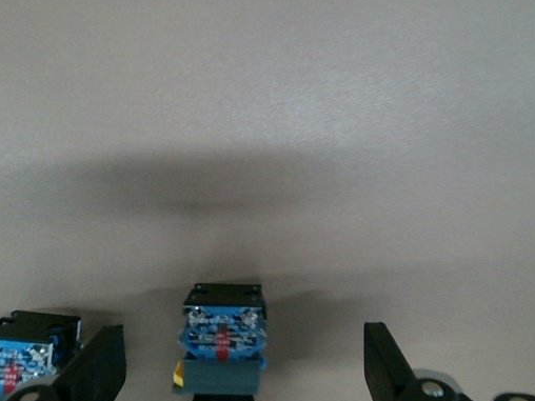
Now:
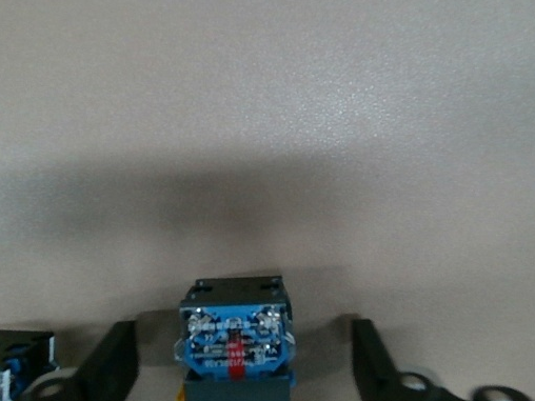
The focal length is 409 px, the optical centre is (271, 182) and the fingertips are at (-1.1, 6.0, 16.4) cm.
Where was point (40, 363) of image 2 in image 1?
[72, 340]
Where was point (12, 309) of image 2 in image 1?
[49, 296]
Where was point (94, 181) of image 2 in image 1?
[111, 179]
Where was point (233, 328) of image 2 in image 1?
[222, 322]
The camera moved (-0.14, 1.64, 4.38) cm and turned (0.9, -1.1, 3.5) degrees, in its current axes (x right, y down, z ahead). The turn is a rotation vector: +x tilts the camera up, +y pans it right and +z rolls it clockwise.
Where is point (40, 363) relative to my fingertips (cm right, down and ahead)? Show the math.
Same point in image 1: (72, 340)
Lens distortion: small
Corrected for the turn = (72, 340) rotated by (-0.9, 1.1, -3.5) degrees = (91, 358)
Parallax in x = 91 - 40 = 51 px
Pixels from centre = 91 - 271 = -180 px
Depth = (focal length * move right - pixels from centre * move ahead) / parallax = (409 * (-0.14) - (-180) * 4.38) / 51 = (-57.26 - (-788.4)) / 51 = 731.14 / 51 = 14.3 cm
Right of the camera = (x - centre x) * depth / focal length = (40 - 271) * 14.3 / 409 = -8.1 cm
Down from the camera = (y - centre y) * depth / focal length = (363 - 182) * 14.3 / 409 = 6.3 cm
Offset = (right, down, depth) - fingertips = (-8.1, 6.3, 14.3) - (-1.1, 6.0, 16.4) = (-7.0, 0.3, -2.1) cm
Is that point where the fingertips would close? no
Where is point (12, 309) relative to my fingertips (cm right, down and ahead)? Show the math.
Same point in image 1: (49, 296)
Lens distortion: small
Corrected for the turn = (49, 296) rotated by (-0.9, 1.1, -3.5) degrees = (66, 315)
Parallax in x = 66 - 12 = 54 px
Pixels from centre = 66 - 271 = -205 px
Depth = (focal length * move right - pixels from centre * move ahead) / parallax = (409 * (-0.14) - (-205) * 4.38) / 54 = (-57.26 - (-897.9)) / 54 = 840.64 / 54 = 15.6 cm
Right of the camera = (x - centre x) * depth / focal length = (12 - 271) * 15.6 / 409 = -9.9 cm
Down from the camera = (y - centre y) * depth / focal length = (309 - 182) * 15.6 / 409 = 4.8 cm
Offset = (right, down, depth) - fingertips = (-9.9, 4.8, 15.6) - (-1.1, 6.0, 16.4) = (-8.8, -1.2, -0.8) cm
Is that point where the fingertips would close? no
